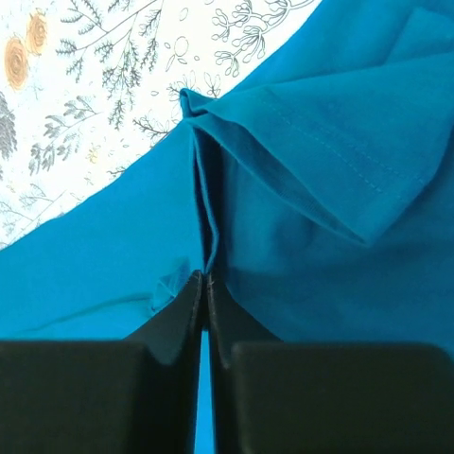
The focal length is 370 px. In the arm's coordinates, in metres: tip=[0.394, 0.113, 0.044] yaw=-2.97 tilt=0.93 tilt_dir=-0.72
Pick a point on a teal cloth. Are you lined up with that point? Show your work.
Teal cloth: at (350, 142)
Going straight down, the gripper lands at: (227, 270)
Gap right in the picture ≈ 0.052 m
Gap up in the picture ≈ 0.052 m
Picture right, in the arm's axes = (cos(yaw), sin(yaw)) = (cos(-2.97), sin(-2.97)) = (-0.985, -0.171)
Picture up, in the arm's axes = (-sin(yaw), cos(yaw)) = (0.171, -0.985)
Move = gap right × picture right + gap up × picture up = 0.052 × (-0.985, -0.171) + 0.052 × (0.171, -0.985) = (-0.042, -0.060) m
Target = tip + move = (0.394, 0.113) + (-0.042, -0.060) = (0.352, 0.053) m
Length of the move = √((-0.042)² + (-0.060)²) = 0.073 m
Lined up (within 0.02 m)? 0.073 ≥ 0.02, so no
